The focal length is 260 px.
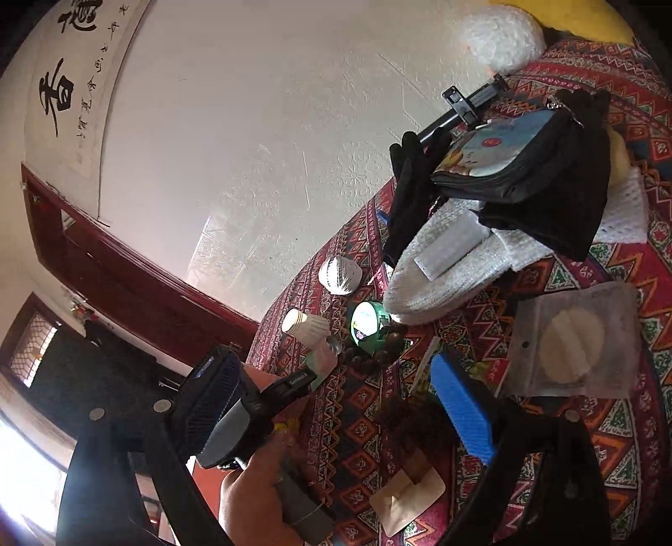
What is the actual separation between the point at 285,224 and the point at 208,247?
305mm

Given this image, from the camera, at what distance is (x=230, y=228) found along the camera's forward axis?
2.461 feet

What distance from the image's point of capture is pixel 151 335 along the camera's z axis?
143.5cm

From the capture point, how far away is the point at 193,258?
0.852m

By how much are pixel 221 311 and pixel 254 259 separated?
1.155 ft

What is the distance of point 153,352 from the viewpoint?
1.506 m

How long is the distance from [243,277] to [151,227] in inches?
16.01

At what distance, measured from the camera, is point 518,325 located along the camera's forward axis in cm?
16.3

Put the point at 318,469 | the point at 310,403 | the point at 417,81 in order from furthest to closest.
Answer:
1. the point at 417,81
2. the point at 310,403
3. the point at 318,469

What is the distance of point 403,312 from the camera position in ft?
0.740

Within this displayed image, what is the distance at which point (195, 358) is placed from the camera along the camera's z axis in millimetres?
1585

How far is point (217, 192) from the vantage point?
2.177ft

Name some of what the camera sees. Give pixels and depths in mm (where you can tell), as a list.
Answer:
- clear bag [576, 340]
- black zip case [525, 168]: 115 mm
- white knitted cloth [462, 281]: 186 mm
- green round tape measure [366, 326]: 294 mm

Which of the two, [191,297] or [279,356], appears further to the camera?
[191,297]

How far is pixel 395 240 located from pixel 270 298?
767 millimetres

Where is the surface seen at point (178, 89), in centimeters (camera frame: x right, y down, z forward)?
(-39.3, -47.9, 44.5)

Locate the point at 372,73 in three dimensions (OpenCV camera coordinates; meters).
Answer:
(0.088, -0.438, 0.427)

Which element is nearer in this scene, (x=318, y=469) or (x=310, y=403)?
(x=318, y=469)
